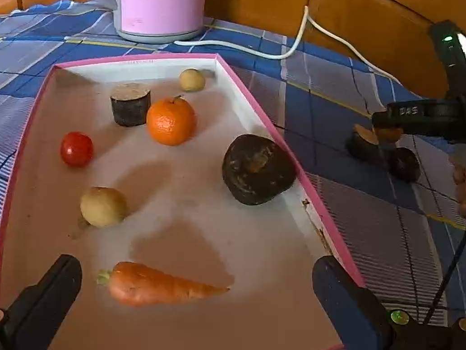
Which one is physically more compact, the dark fruit near (257, 170) or the red tomato near (76, 146)?
1) the dark fruit 2) the red tomato
2)
Moving the dark fruit near (257, 170) horizontally to reach the carrot: right or left?
1) left 2) right
1)
Would a person carrying the dark fruit near (257, 170) over to the red tomato near (76, 146) have to move it toward the right or the left side of the photo?
1) left 2) right
1)
Seen from the camera, does the carrot have to move closer or farther to get over to the red tomato near (76, 146)?
1) farther 2) closer
1)
The carrot remains still. In the picture, must the red tomato near (76, 146) travel down or up to get to it?
1) up 2) down
2)
To place the dark fruit near (257, 170) at the carrot, would a person move it down or up in the picture?
1) down 2) up
1)
